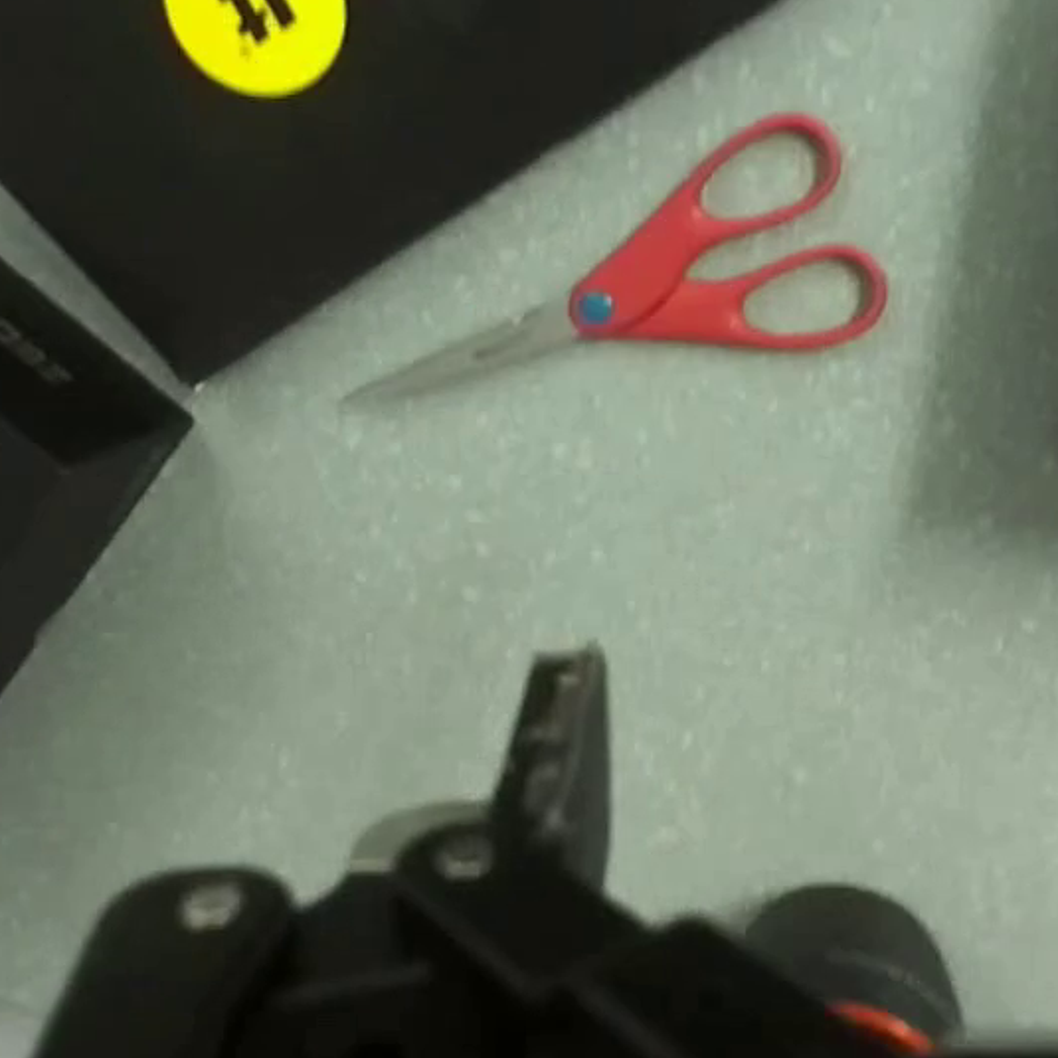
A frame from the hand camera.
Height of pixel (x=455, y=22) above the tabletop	2.5 cm.
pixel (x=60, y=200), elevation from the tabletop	3.2 cm.
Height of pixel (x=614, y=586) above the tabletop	0.0 cm.
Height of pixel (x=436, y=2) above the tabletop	2.6 cm.
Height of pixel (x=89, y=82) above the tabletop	3.6 cm.
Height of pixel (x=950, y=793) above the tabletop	0.0 cm.
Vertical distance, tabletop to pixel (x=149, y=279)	2.4 cm.
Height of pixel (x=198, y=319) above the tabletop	1.9 cm.
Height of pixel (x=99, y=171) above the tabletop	3.2 cm.
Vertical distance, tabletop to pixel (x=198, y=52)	3.3 cm.
